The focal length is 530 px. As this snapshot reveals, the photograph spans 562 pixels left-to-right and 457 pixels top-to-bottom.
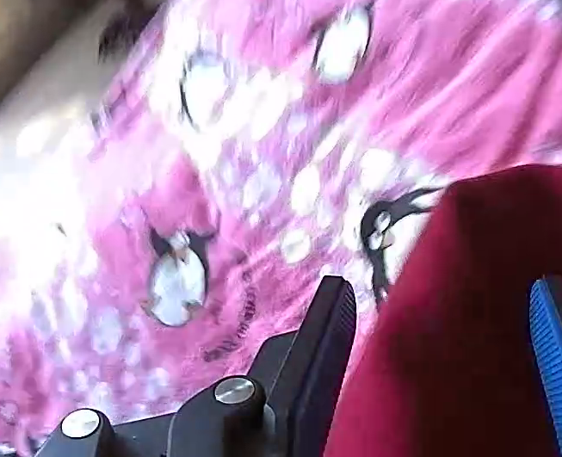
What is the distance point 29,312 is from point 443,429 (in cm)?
24.0

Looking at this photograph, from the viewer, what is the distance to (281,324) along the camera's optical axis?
214 millimetres

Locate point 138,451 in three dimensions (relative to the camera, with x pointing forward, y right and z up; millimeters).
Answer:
(79, -25, -36)

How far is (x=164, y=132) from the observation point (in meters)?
0.322

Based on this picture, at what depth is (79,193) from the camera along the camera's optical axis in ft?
1.060

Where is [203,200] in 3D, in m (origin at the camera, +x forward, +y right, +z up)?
(0.258, -0.038, 0.012)

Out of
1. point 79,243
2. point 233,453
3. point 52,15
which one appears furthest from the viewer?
point 52,15

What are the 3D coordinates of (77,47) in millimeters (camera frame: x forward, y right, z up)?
(1842, -816, 632)

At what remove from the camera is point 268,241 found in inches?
9.04

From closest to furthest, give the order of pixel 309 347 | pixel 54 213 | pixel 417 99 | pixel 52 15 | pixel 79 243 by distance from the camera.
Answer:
pixel 309 347 < pixel 417 99 < pixel 79 243 < pixel 54 213 < pixel 52 15

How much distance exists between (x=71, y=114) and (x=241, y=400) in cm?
172.8

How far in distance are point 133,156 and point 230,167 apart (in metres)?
0.092

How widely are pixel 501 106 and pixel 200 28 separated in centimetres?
21.2

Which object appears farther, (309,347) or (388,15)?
(388,15)

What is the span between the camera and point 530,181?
0.130 metres

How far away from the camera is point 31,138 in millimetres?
1674

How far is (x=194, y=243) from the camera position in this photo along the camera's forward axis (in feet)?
0.812

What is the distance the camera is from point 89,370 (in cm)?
24.7

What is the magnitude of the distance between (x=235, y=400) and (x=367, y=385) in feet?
0.206

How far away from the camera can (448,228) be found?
13.4 cm

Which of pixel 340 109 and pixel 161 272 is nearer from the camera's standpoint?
pixel 340 109

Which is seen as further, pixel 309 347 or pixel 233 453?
pixel 309 347

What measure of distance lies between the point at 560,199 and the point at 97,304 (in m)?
0.215
